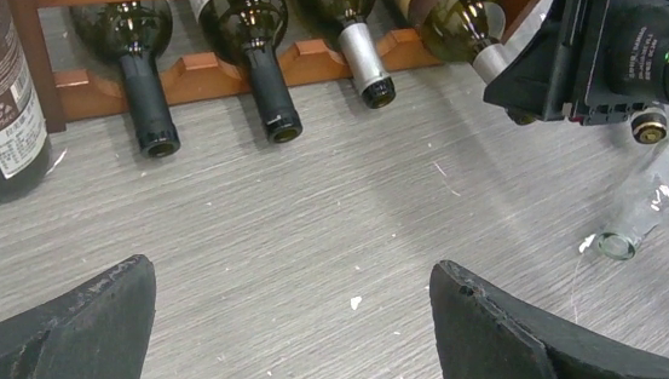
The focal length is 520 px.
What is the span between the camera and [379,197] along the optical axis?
1.437 ft

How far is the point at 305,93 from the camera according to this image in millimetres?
467

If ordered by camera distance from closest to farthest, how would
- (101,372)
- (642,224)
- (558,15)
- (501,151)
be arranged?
1. (101,372)
2. (558,15)
3. (642,224)
4. (501,151)

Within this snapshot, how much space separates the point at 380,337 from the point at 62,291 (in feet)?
0.727

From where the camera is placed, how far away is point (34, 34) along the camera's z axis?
298mm

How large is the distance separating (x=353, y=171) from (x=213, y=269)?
14.7 cm

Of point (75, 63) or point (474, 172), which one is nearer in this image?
point (75, 63)

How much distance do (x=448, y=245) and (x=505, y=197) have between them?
3.23 inches

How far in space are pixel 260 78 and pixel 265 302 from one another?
0.562 feet

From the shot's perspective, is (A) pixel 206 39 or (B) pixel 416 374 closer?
(B) pixel 416 374

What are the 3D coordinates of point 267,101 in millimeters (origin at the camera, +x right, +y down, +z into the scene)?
(-52, -67, 401)

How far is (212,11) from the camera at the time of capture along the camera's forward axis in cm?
40.8

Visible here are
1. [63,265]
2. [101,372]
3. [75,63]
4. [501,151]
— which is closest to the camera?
[101,372]

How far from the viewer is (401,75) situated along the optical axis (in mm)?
513

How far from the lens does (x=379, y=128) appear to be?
1.554ft

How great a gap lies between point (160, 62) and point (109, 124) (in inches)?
2.88

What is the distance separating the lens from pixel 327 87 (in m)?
0.478

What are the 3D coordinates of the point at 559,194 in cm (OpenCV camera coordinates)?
(20.9, 0.5, 50.1)

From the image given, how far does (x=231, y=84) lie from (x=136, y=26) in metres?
0.086

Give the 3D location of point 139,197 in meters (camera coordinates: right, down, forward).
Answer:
(-0.143, 0.006, 0.375)

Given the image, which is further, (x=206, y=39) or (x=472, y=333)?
(x=206, y=39)

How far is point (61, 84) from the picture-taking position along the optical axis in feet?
1.156

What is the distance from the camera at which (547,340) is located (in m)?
0.089
